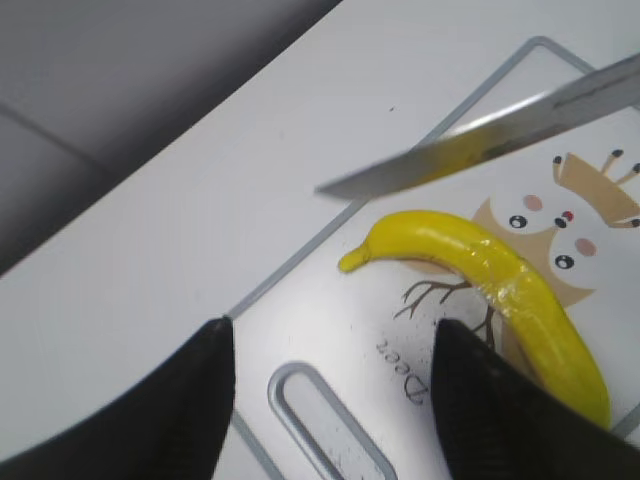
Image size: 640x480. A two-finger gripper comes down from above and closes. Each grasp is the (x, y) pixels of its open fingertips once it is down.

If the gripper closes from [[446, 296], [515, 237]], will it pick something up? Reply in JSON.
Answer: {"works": true}

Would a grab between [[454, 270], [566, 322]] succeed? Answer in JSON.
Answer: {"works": false, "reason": "too_narrow"}

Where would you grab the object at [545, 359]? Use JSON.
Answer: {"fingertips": [[466, 314], [508, 234]]}

